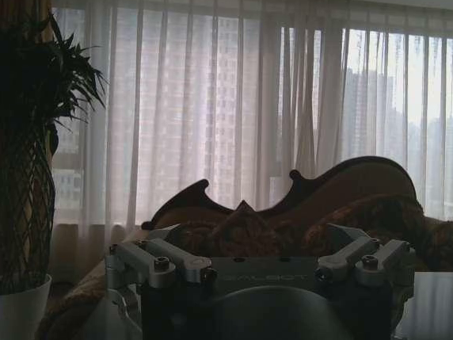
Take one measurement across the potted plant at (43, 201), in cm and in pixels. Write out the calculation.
Real size ≈ 146.8 cm
Opposite edges: (43, 21), (43, 309)
Apparent size = 309 − 21 = 288 px
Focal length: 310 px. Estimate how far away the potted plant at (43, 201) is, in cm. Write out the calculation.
Depth = focal length × real size / apparent size = 310 × 146.8 / 288 = 158.0 cm
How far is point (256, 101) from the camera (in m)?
2.452
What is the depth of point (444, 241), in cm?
150.4
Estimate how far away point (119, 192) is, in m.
2.342
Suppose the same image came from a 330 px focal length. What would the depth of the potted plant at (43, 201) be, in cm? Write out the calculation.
Depth = focal length × real size / apparent size = 330 × 146.8 / 288 = 168.2 cm
